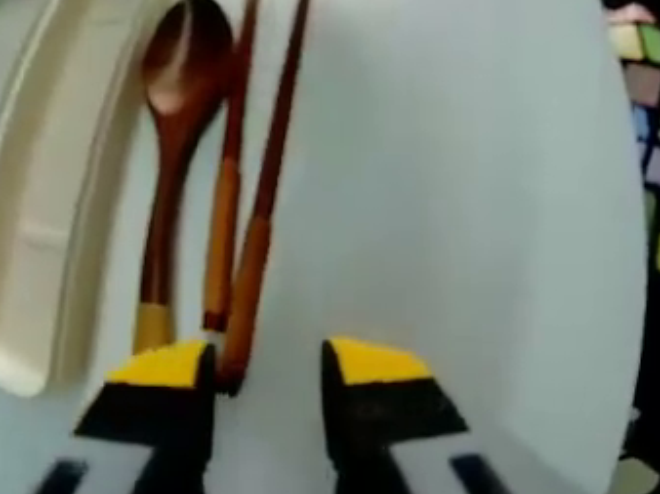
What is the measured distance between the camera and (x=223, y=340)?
0.443 feet

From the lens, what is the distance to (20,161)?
0.457ft

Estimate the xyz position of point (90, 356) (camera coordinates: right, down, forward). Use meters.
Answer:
(-0.087, 0.046, 0.132)

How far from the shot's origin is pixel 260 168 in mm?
146

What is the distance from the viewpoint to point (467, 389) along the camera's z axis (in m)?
0.135

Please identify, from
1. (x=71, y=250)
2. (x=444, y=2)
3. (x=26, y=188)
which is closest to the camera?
(x=71, y=250)

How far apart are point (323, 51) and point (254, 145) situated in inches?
2.03

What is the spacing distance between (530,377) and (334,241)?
9.2cm

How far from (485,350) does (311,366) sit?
6.1 centimetres

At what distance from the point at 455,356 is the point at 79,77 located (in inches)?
7.79

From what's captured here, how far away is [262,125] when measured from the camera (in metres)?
0.151

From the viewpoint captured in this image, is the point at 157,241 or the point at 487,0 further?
the point at 487,0

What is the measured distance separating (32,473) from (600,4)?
372 millimetres

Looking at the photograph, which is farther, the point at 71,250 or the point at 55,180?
the point at 55,180

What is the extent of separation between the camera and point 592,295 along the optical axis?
14.2 centimetres

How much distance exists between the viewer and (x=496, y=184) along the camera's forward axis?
0.149 m

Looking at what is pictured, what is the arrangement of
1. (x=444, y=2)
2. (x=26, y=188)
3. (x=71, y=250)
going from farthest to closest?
(x=444, y=2) > (x=26, y=188) > (x=71, y=250)

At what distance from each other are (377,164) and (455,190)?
0.031 m

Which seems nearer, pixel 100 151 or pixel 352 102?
pixel 100 151

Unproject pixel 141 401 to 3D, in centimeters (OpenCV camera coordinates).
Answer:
(-3.8, 3.4, 7.6)

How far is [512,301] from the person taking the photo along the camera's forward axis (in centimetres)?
14.1

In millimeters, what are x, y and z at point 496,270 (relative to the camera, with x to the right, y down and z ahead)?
(62, 11, 143)

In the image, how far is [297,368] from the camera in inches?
5.31
